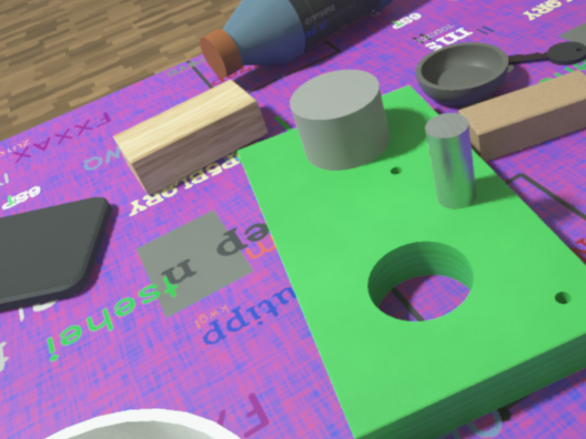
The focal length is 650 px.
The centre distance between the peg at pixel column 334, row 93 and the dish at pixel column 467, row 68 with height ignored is 9 centimeters.
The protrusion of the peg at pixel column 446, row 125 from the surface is 4 centimeters.
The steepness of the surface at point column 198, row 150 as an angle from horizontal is 90 deg.
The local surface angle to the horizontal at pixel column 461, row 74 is 0 deg.
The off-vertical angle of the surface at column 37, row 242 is 90 deg.
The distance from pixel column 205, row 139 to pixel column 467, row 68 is 16 centimeters.
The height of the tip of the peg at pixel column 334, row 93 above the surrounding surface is 3 centimeters.
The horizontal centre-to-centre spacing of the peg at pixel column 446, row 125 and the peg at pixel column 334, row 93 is 7 centimeters.
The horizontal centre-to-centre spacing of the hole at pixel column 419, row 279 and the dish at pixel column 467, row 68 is 17 centimeters.
